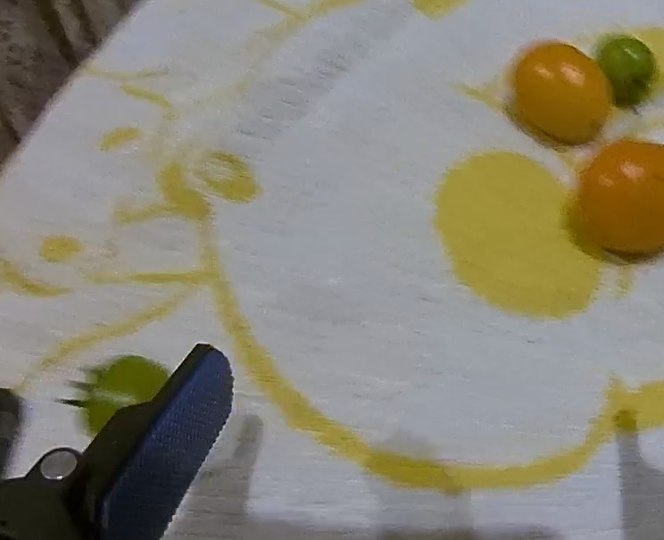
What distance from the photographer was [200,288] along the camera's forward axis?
0.197m

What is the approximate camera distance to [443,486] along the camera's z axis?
137mm

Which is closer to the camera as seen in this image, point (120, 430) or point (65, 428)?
point (120, 430)

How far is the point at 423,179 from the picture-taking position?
0.200 m

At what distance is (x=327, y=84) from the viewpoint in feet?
0.808

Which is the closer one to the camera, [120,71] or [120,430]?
[120,430]

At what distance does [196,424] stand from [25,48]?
2.362 feet

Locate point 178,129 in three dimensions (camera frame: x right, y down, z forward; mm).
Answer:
(-77, -65, 256)

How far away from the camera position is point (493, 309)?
0.164 m

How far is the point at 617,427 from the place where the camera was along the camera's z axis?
5.19 inches

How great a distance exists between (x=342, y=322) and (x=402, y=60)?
0.137 metres

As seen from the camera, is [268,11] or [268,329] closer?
[268,329]

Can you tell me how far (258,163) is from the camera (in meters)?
0.227

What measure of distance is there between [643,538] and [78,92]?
1.157ft

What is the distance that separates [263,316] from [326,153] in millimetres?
76

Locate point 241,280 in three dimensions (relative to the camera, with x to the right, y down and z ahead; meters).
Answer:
(-0.032, 0.004, 0.194)

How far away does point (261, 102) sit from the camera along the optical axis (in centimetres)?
25.1

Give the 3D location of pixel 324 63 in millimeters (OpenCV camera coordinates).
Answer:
(-6, -100, 256)

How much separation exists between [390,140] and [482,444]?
127mm

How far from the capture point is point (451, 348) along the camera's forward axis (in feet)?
0.526

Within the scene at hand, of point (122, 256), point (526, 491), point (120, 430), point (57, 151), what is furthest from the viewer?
point (57, 151)

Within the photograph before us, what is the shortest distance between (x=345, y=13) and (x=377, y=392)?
212mm

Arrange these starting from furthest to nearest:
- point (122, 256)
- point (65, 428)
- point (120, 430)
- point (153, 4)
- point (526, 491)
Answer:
point (153, 4) → point (122, 256) → point (65, 428) → point (526, 491) → point (120, 430)
